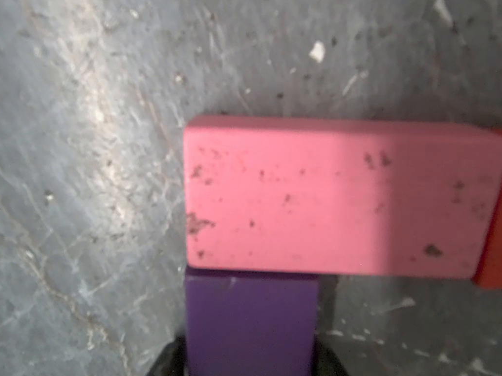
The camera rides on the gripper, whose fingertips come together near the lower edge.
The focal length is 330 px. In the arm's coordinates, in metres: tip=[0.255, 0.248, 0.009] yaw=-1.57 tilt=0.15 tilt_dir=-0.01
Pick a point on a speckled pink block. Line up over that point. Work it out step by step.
Speckled pink block: pixel (338, 198)
Spot straight below the gripper: (253, 359)
Gap right in the picture ≈ 0.016 m
Gap up in the picture ≈ 0.053 m
Picture right, in the arm's axes = (cos(yaw), sin(yaw)) = (cos(-1.57), sin(-1.57)) = (0.001, -1.000)
Picture up, in the arm's axes = (-sin(yaw), cos(yaw)) = (1.000, 0.001)
Move = gap right × picture right + gap up × picture up = 0.016 × (0.001, -1.000) + 0.053 × (1.000, 0.001) = (0.053, -0.016) m
Goal = tip + move = (0.255, 0.248) + (0.053, -0.016) = (0.308, 0.232) m
Distance to move = √(0.053² + (-0.016)²) = 0.055 m
Lined up before moving (within 0.02 m)? 0.055 ≥ 0.02, so no
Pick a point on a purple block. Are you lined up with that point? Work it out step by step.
Purple block: pixel (249, 361)
Spot straight below the gripper: (253, 359)
Gap right in the picture ≈ -0.001 m
Gap up in the picture ≈ 0.013 m
Picture right, in the arm's axes = (cos(yaw), sin(yaw)) = (cos(-1.57), sin(-1.57)) = (0.001, -1.000)
Picture up, in the arm's axes = (-sin(yaw), cos(yaw)) = (1.000, 0.001)
Move = gap right × picture right + gap up × picture up = -0.001 × (0.001, -1.000) + 0.013 × (1.000, 0.001) = (0.013, 0.001) m
Goal = tip + move = (0.255, 0.248) + (0.013, 0.001) = (0.268, 0.249) m
Distance to move = √(0.013² + 0.001²) = 0.013 m
Lined up (within 0.02 m)? 0.013 < 0.02, so yes
